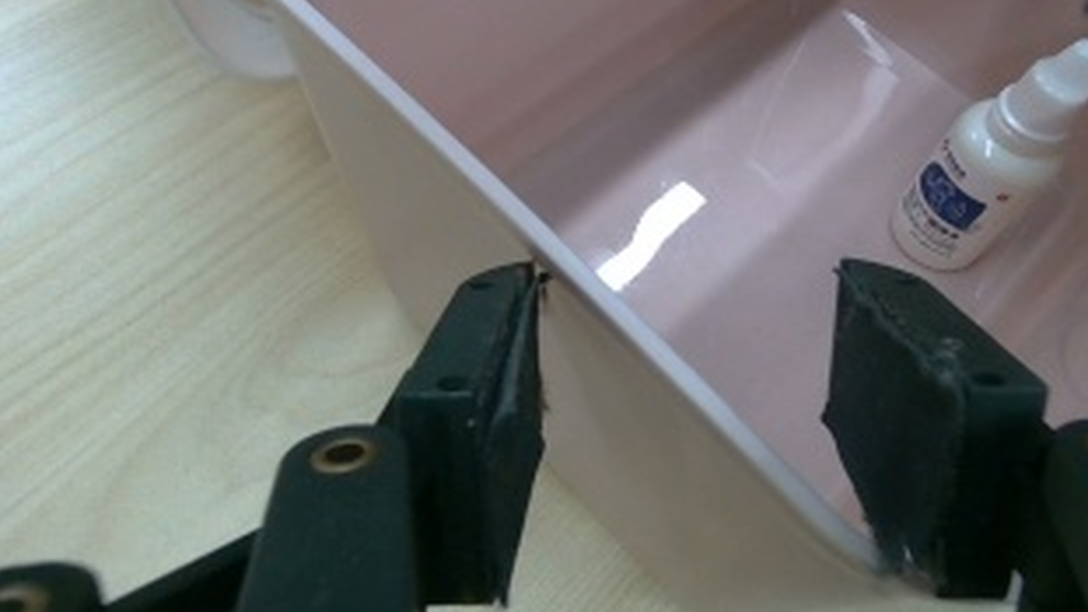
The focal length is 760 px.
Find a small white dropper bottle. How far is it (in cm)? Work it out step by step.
Pixel: (984, 162)
Edge pixels: (965, 111), (1044, 191)
Span in pixels = sqrt((1044 - 965)^2 + (191 - 111)^2) = 112 px
Physical span: about 3.1 cm
Depth = focal length * physical span / span in pixels = 760 * 3.1 / 112 = 21.0 cm
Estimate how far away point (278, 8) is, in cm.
9.8
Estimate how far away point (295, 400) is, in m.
0.208
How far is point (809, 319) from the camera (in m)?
0.234
